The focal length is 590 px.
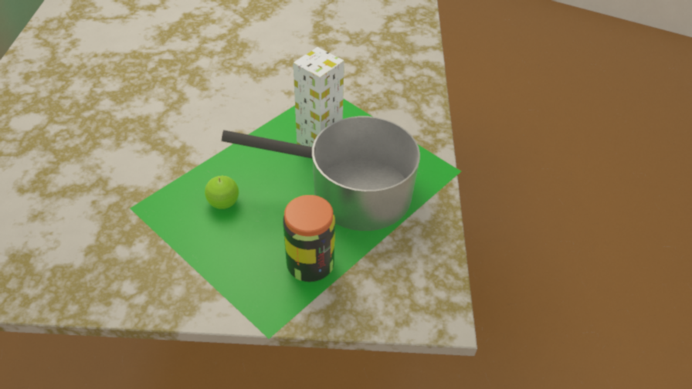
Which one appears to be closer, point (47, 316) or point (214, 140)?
point (47, 316)

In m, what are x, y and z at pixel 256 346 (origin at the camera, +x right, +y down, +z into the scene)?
(-0.287, 0.483, 1.881)

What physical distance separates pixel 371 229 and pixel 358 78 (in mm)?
472

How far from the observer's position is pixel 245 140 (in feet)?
3.541

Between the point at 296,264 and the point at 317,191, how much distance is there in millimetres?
176

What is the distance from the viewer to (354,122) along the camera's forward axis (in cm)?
116.6

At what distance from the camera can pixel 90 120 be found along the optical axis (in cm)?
130.6

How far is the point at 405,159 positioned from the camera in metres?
1.174

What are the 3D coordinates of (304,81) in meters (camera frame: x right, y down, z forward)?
(-0.078, -0.213, 1.111)

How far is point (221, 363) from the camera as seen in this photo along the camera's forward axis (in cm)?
183.8

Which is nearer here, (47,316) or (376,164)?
(47,316)

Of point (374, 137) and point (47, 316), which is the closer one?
point (47, 316)

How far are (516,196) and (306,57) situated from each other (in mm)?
1464

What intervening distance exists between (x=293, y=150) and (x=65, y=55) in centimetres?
75.3

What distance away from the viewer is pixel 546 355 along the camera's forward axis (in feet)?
6.187

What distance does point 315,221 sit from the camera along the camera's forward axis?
0.943 metres

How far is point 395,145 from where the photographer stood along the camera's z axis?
1.183m
